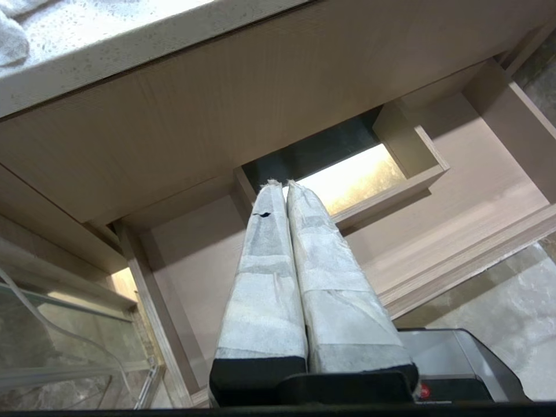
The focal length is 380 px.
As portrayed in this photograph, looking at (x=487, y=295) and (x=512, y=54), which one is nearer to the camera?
(x=512, y=54)

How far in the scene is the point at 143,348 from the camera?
93.1 centimetres

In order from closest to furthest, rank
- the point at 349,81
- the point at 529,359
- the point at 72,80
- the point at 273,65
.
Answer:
1. the point at 72,80
2. the point at 273,65
3. the point at 349,81
4. the point at 529,359

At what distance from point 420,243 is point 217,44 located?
0.657 meters

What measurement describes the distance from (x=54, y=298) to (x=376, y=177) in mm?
752

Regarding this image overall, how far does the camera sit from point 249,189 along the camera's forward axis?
75.2cm

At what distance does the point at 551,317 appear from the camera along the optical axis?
1.077m

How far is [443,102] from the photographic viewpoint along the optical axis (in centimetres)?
100.2

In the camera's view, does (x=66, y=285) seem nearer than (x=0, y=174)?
No

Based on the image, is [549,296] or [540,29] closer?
[540,29]

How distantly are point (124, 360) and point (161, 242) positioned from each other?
0.260m

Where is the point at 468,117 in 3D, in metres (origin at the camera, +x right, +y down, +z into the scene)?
(0.486, -0.232, 0.991)

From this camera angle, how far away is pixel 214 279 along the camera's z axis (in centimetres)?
79.8

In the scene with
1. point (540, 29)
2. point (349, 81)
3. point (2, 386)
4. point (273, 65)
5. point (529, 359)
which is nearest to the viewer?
point (2, 386)

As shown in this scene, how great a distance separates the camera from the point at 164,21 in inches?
12.63

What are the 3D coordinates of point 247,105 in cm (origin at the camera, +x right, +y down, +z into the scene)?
(-4.6, -14.6, 53.3)

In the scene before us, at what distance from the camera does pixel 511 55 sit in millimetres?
890

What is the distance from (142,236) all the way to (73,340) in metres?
0.280

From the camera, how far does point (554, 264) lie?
3.711 ft

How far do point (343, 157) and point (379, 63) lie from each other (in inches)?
14.67

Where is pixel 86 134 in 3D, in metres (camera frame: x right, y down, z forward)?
(-0.225, -0.087, 0.421)

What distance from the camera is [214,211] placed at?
84.9 centimetres

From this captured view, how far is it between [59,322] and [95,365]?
0.110 metres
